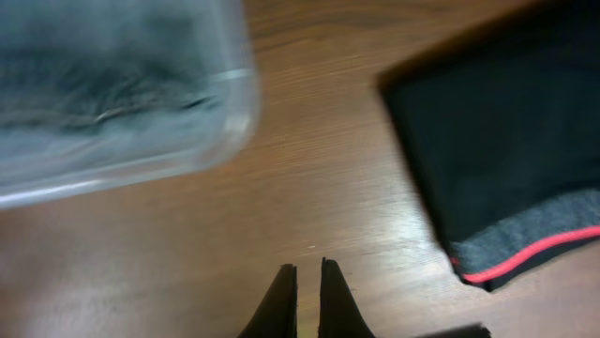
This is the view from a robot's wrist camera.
<question>In the actual world, the spot at (480, 80) is how far from the spot at (545, 146)?</question>
<answer>Around 0.080 metres.</answer>
<question>Is the spot at (410, 156) at less than 0.2 metres from the camera?</question>
<answer>nope</answer>
<question>What distance separates the spot at (211, 20) from the camera?</question>
<answer>I'd say 0.228 metres.</answer>
